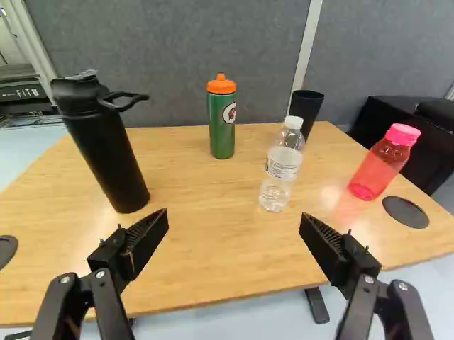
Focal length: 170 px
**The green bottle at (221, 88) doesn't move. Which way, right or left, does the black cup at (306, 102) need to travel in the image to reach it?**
left

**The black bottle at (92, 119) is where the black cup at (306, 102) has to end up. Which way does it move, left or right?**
left

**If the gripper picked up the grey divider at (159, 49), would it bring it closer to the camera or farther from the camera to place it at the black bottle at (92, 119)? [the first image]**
closer

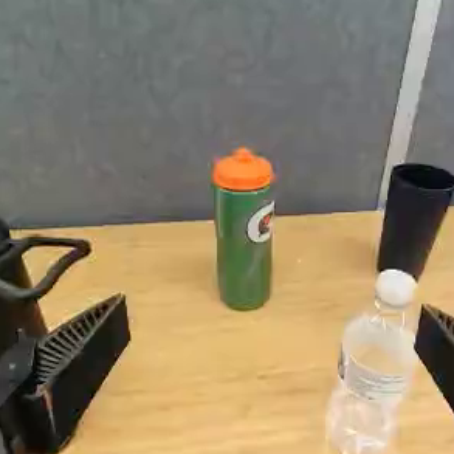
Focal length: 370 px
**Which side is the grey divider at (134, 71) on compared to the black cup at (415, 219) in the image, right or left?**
left

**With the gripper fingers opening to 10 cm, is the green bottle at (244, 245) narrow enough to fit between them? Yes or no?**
yes

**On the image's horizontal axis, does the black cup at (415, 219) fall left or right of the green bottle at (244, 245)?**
right

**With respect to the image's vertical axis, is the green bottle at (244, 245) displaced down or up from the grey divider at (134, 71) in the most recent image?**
down

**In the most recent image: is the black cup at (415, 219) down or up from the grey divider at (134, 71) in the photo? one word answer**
down

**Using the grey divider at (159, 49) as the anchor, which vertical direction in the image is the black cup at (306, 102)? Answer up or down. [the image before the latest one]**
down

